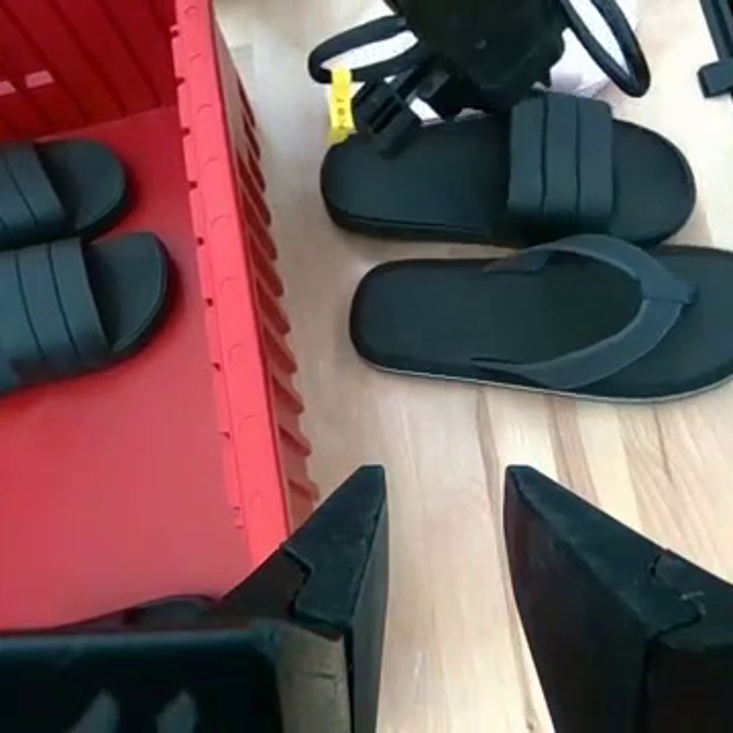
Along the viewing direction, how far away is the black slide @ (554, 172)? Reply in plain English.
The range from the camera to the black slide @ (554, 172) is 0.450 meters.
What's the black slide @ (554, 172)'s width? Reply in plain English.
The physical width of the black slide @ (554, 172) comes out to 0.087 meters.
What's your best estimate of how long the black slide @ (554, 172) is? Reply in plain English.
Lengthwise, the black slide @ (554, 172) comes in at around 0.267 meters.
